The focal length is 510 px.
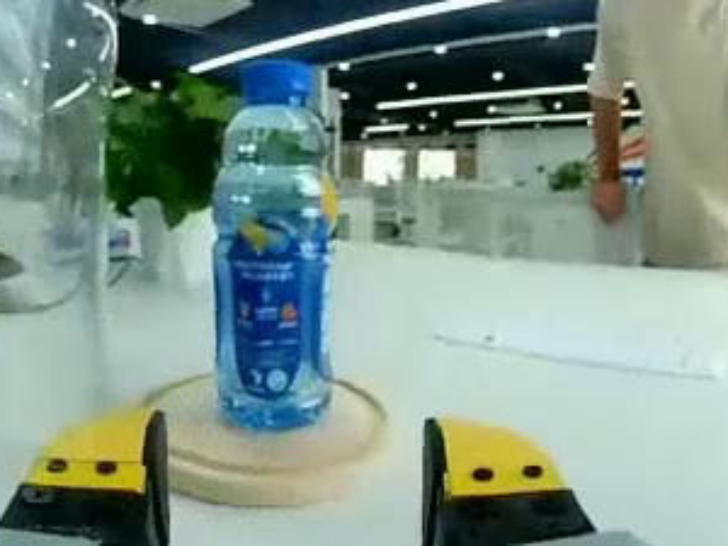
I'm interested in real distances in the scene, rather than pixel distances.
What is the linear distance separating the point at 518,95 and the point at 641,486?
557.5 cm

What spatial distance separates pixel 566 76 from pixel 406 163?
82.46 inches

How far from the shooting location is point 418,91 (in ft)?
17.321

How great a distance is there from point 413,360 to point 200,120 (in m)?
0.426

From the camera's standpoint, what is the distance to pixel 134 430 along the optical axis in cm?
9.2

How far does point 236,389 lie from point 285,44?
5029mm

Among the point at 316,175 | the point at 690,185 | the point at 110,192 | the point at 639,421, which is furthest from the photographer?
the point at 690,185

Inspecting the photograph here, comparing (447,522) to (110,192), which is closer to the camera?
(447,522)

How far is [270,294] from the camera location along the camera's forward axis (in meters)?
0.266

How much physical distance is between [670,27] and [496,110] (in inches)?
184.20

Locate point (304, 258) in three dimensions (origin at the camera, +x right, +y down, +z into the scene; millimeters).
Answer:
(-31, -7, 268)

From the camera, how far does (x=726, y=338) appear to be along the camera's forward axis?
1.498ft

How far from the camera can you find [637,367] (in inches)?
16.40

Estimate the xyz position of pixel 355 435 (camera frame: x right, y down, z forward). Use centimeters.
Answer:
(-0.3, 9.4, 28.5)

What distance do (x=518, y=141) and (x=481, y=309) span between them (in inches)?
198.02

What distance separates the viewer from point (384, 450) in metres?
0.274

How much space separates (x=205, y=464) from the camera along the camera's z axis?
242mm

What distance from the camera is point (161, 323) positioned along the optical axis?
538 millimetres

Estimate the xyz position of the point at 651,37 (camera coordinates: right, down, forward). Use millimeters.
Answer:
(639, -461, 897)

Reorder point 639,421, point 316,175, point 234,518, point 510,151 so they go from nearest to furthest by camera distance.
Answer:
point 234,518 → point 316,175 → point 639,421 → point 510,151

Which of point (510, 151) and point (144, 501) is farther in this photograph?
point (510, 151)

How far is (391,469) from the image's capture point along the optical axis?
0.906 ft
